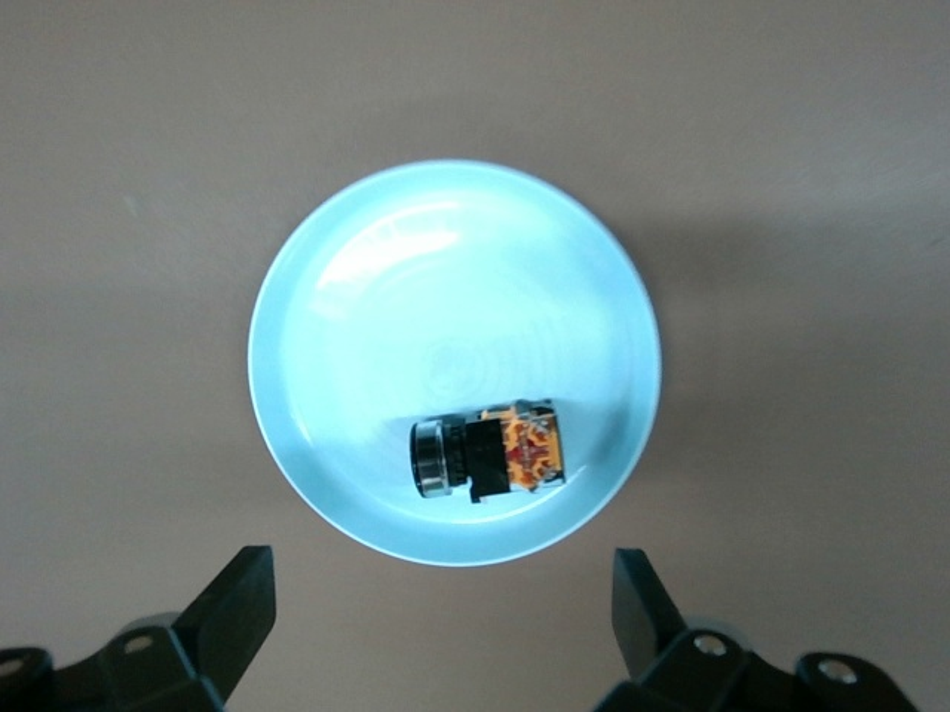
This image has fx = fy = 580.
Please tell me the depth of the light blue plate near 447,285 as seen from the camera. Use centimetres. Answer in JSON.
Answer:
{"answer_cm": 26.4}
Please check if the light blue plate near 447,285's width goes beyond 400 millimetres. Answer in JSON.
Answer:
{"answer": false}
